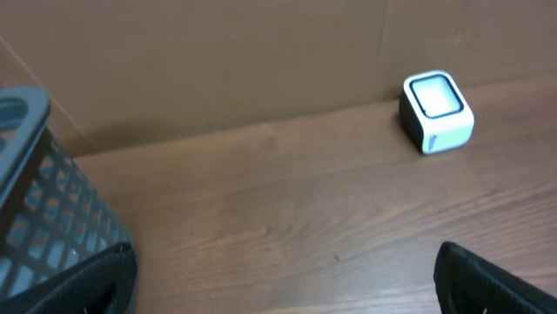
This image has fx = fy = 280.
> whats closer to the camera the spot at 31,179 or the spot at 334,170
spot at 31,179
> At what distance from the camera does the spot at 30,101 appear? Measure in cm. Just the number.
28.1
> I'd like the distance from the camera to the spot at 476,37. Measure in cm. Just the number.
52.6
